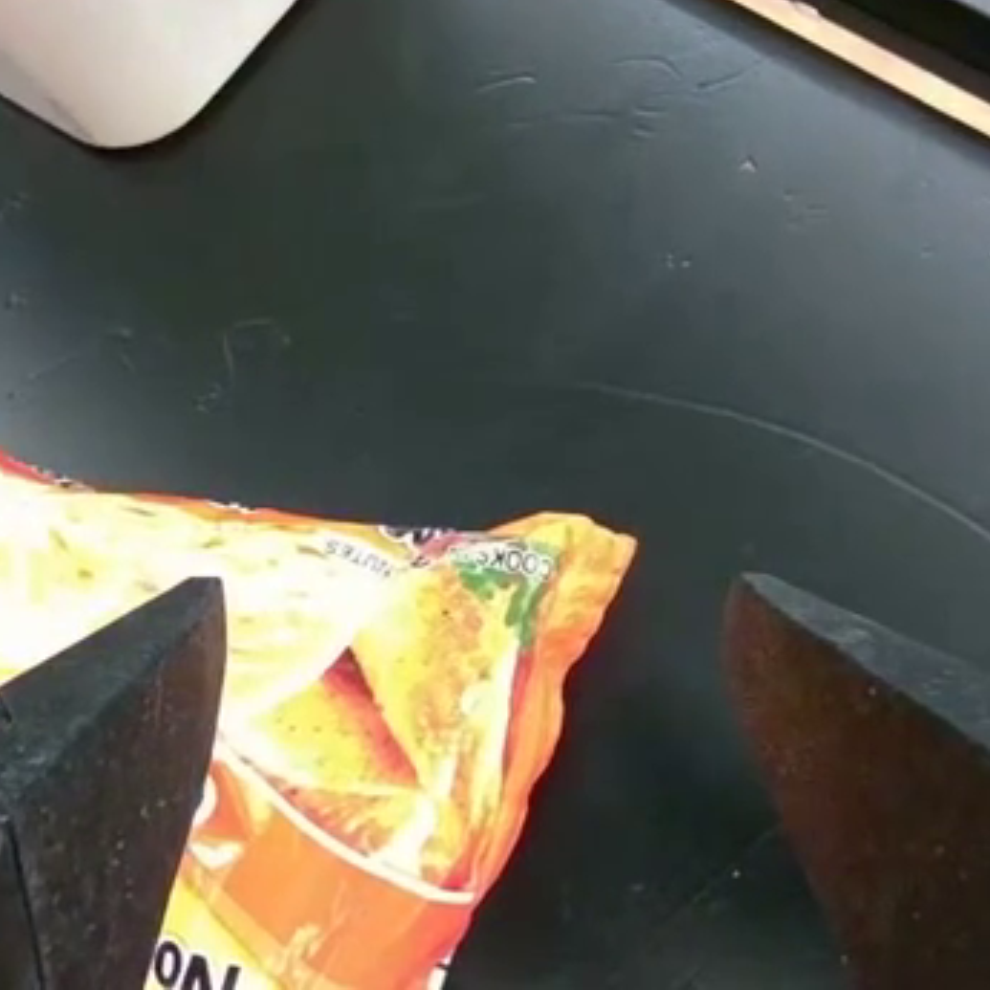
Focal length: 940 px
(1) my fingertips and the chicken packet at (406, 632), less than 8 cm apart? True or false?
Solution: True.
